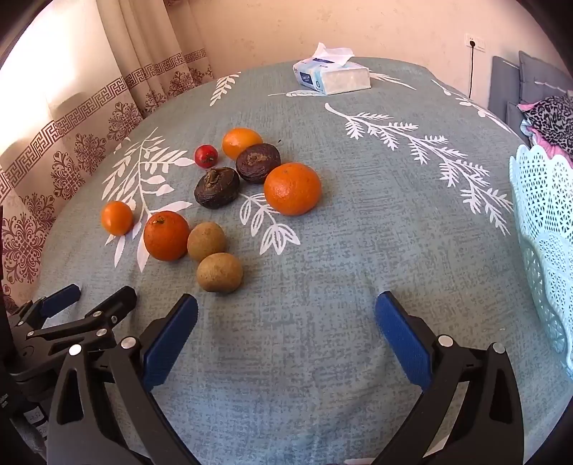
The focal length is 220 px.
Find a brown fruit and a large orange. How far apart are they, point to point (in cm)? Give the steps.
Brown fruit: at (207, 239), depth ≈ 13.6 cm
Large orange: at (293, 187), depth ≈ 14.0 cm
Difference in the image plane ≈ 6.4 cm
Depth difference = 14.0 − 13.6 = 0.4 cm
Total distance = √(difference in the image plane² + depth difference²) = √(6.4² + 0.4²) = 6.4 cm
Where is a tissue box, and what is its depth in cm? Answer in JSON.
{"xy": [321, 74], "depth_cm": 26.7}
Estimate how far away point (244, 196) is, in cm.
18.4
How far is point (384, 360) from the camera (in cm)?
8.7
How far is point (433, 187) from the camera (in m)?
0.149
